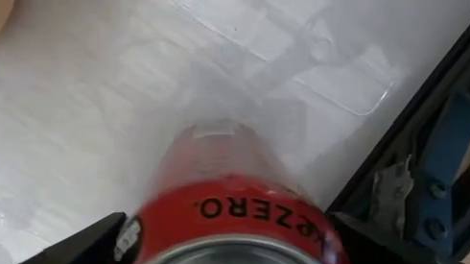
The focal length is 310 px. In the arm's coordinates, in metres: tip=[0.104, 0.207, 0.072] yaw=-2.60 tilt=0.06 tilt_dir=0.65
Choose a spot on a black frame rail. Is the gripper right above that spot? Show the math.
Black frame rail: pixel (422, 108)
Spot straight below the gripper: (234, 227)
Gap right in the picture: about 0.098 m
Gap up in the picture: about 0.031 m
Picture right, in the arm's axes = (cos(yaw), sin(yaw)) = (cos(-2.60), sin(-2.60)) = (-0.857, -0.516)
Picture up, in the arm's axes = (-sin(yaw), cos(yaw)) = (0.516, -0.857)
Move = gap right * picture right + gap up * picture up = 0.098 * (-0.857, -0.516) + 0.031 * (0.516, -0.857) = (-0.068, -0.077) m
Target = tip + move = (0.104, 0.207) + (-0.068, -0.077) = (0.036, 0.130) m
Distance to move = sqrt((-0.068)^2 + (-0.077)^2) = 0.103 m
Lined up (within 0.02 m)? 0.103 >= 0.02, so no
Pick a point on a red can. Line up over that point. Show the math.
Red can: pixel (228, 259)
Spot straight below the gripper: (234, 227)
Gap right in the picture: about -0.003 m
Gap up in the picture: about 0.017 m (as if seen from straight overhead; perspective puts the point's pixel below the landing spot)
Picture right, in the arm's axes = (cos(yaw), sin(yaw)) = (cos(-2.60), sin(-2.60)) = (-0.857, -0.516)
Picture up, in the arm's axes = (-sin(yaw), cos(yaw)) = (0.516, -0.857)
Move = gap right * picture right + gap up * picture up = -0.003 * (-0.857, -0.516) + 0.017 * (0.516, -0.857) = (0.011, -0.013) m
Target = tip + move = (0.104, 0.207) + (0.011, -0.013) = (0.115, 0.194) m
Distance to move = sqrt(0.011^2 + (-0.013)^2) = 0.017 m
Already lined up (within 0.02 m)? 0.017 < 0.02, so yes
